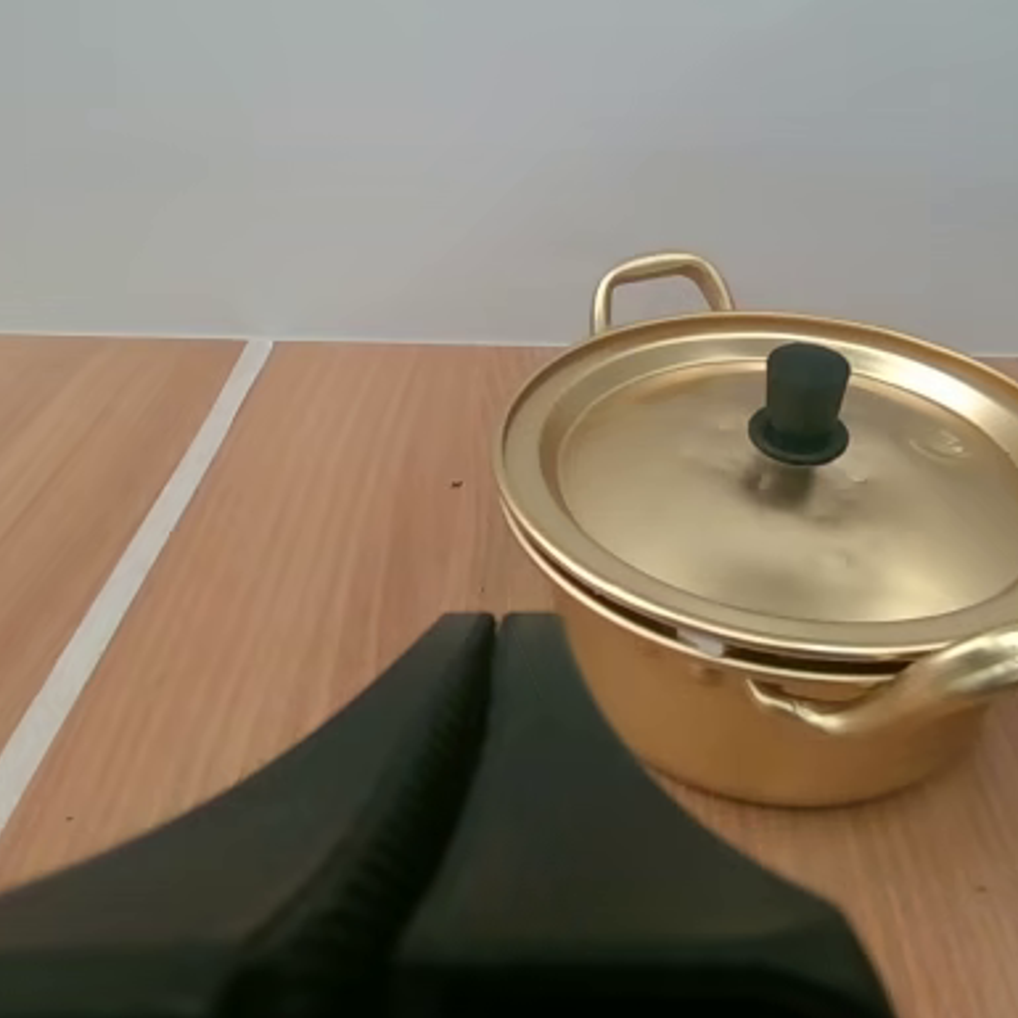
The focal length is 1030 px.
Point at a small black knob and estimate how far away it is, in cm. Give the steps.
Position in the image: (794, 429)
Edges: (797, 464), (801, 345)
Span in the image = √((801 − 797)² + (464 − 345)²) = 119 px
Real span ≈ 3.3 cm
Depth = focal length × real span ÷ span in the image = 1030 × 3.3 ÷ 119 = 28.6 cm
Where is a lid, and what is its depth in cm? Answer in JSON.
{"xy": [799, 485], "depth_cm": 27.2}
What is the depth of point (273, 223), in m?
0.466
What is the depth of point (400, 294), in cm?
48.5
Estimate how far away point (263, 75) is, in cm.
43.2
